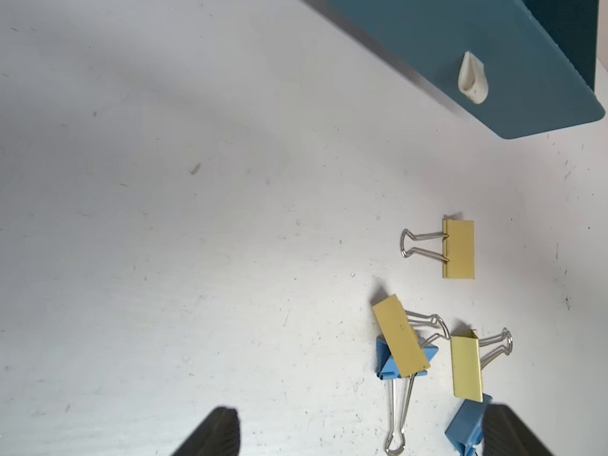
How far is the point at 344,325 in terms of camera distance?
25.9cm

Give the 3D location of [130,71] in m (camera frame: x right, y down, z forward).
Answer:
(-0.089, -0.078, 0.205)

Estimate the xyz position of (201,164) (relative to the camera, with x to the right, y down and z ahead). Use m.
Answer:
(-0.057, -0.035, 0.219)

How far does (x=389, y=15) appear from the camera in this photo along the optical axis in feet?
0.579

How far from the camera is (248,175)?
0.763 feet

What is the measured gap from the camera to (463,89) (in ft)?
0.598

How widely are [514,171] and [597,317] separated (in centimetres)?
28.2

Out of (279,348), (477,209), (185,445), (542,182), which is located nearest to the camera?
(185,445)

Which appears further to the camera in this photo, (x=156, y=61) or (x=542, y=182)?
(x=542, y=182)

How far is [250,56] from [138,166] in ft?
0.316

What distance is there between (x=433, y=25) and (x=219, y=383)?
215 mm

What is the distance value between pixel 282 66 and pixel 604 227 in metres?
0.588

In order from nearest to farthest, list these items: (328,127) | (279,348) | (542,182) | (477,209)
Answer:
1. (279,348)
2. (328,127)
3. (477,209)
4. (542,182)

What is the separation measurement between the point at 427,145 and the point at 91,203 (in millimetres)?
257

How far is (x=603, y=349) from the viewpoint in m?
0.486

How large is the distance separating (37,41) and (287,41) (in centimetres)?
13.6

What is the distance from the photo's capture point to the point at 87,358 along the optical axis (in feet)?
0.619

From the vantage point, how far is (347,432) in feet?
0.832

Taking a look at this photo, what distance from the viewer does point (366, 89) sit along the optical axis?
28.6 cm

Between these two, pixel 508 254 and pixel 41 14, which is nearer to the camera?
pixel 41 14

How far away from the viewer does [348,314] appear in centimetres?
26.2

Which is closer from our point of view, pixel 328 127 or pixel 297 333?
pixel 297 333

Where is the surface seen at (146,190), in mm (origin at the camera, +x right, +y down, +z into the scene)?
(-80, -19, 205)
